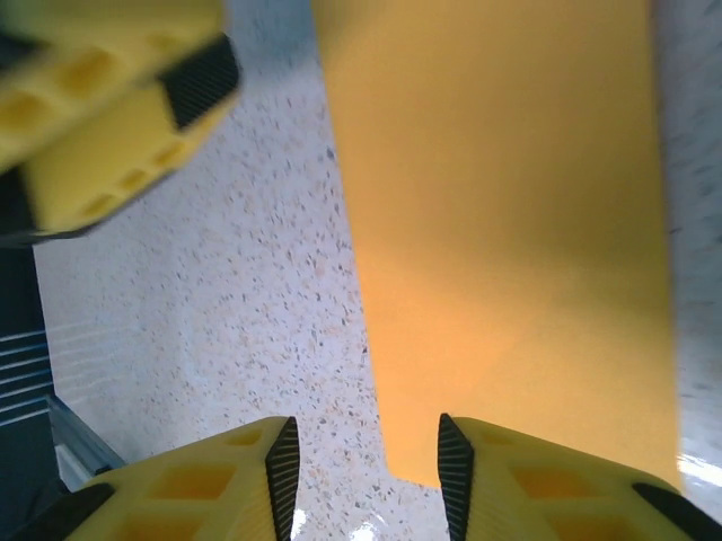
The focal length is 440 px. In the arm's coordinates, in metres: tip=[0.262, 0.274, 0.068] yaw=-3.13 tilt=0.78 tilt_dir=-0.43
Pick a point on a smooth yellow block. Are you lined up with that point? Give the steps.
Smooth yellow block: pixel (494, 121)
Where the gripper would land if lowered vertically: (502, 359)
Error right in the picture ≈ -0.004 m
Error up in the picture ≈ 0.073 m
Picture right, in the arm's axes = (cos(yaw), sin(yaw)) = (cos(-3.13), sin(-3.13)) = (-1.000, -0.012)
Picture up, in the arm's axes = (-sin(yaw), cos(yaw)) = (0.012, -1.000)
Move = error right × picture right + error up × picture up = -0.004 × (-1.000, -0.012) + 0.073 × (0.012, -1.000) = (0.005, -0.073) m
Goal = tip + move = (0.262, 0.274) + (0.005, -0.073) = (0.267, 0.201) m
Distance to move = √(0.005² + (-0.073)²) = 0.073 m
Lined up (within 0.02 m)? 0.073 ≥ 0.02, so no
